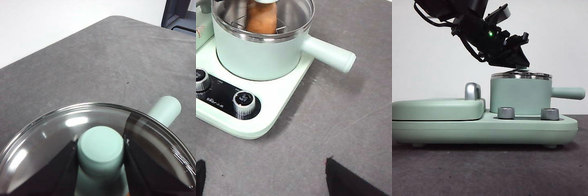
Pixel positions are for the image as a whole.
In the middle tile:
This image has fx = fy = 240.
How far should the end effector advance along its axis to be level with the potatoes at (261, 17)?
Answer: 28.2 centimeters more.
